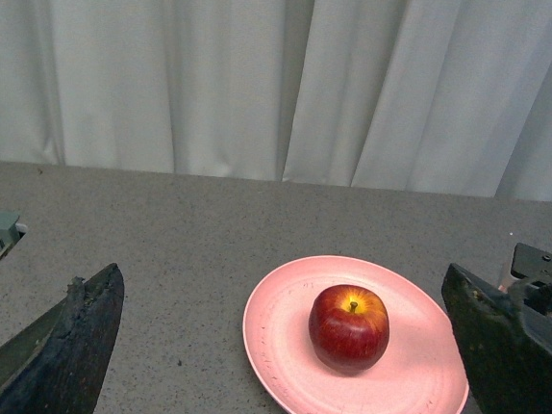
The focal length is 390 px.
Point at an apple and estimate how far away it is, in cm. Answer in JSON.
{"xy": [349, 328], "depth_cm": 34.9}
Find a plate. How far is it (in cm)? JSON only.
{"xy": [283, 355], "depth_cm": 39.6}
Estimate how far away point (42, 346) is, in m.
0.069
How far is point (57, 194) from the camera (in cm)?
64.1
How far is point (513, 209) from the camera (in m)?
0.685
